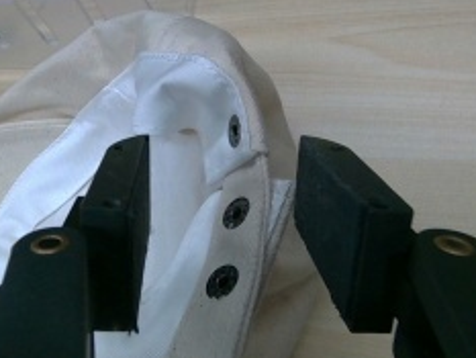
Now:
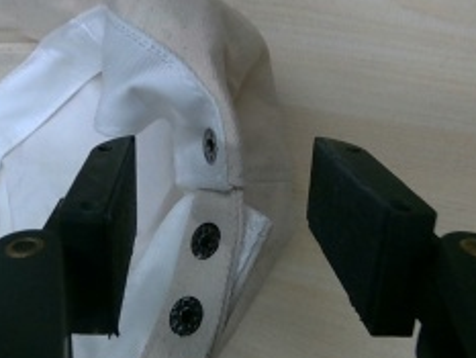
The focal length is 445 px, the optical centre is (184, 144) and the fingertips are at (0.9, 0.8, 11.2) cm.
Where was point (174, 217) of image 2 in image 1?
[202, 215]
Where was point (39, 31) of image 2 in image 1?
[76, 105]
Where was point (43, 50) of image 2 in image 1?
[78, 122]
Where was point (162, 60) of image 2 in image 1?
[187, 60]
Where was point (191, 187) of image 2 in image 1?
[219, 179]
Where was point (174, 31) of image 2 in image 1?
[197, 44]
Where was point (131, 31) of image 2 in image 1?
[160, 55]
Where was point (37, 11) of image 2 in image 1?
[75, 83]
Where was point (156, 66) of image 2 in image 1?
[182, 65]
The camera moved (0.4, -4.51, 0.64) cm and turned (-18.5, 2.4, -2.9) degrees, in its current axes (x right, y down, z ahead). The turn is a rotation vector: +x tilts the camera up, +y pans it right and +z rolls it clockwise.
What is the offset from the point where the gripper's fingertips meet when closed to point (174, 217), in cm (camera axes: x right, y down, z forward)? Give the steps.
Same point in image 1: (202, 215)
Lens distortion: small
With the camera's turn undone = (202, 215) rotated by (18.5, -2.4, 2.9) degrees = (183, 70)
Parallax in y = 70 − 217 = -147 px
Pixels from centre = 70 − 144 = -74 px
Depth = (focal length × move down − pixels from centre × move ahead) ÷ parallax = (445 × (-4.51) − (-74) × 0.64) ÷ (-147) = (-2006.95 − (-47.36)) ÷ (-147) = -1959.59 ÷ (-147) = 13.3 cm
Right of the camera = (x − centre x) × depth ÷ focal length = (174 − 184) × 13.3 ÷ 445 = -0.3 cm
Down from the camera = (y − centre y) × depth ÷ focal length = (217 − 144) × 13.3 ÷ 445 = 2.2 cm
From the fingertips = (right, down, depth) − fingertips = (-0.3, 2.2, 13.3) − (0.9, 0.8, 11.2) = (-1.2, 1.4, 2.1) cm
Between the fingers? no
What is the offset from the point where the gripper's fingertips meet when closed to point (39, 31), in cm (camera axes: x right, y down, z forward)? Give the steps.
Same point in image 1: (76, 105)
Lens distortion: small
With the camera's turn undone = (76, 105) rotated by (18.5, -2.4, 2.9) degrees = (52, -58)
Parallax in y = -58 − 31 = -89 px
Pixels from centre = -58 − 144 = -202 px
Depth = (focal length × move down − pixels from centre × move ahead) ÷ parallax = (445 × (-4.51) − (-202) × 0.64) ÷ (-89) = (-2006.95 − (-129.28)) ÷ (-89) = -1877.67 ÷ (-89) = 21.1 cm
Right of the camera = (x − centre x) × depth ÷ focal length = (39 − 184) × 21.1 ÷ 445 = -6.9 cm
Down from the camera = (y − centre y) × depth ÷ focal length = (31 − 144) × 21.1 ÷ 445 = -5.4 cm
From the fingertips = (right, down, depth) − fingertips = (-6.9, -5.4, 21.1) − (0.9, 0.8, 11.2) = (-7.8, -6.2, 9.9) cm
Between the fingers? no
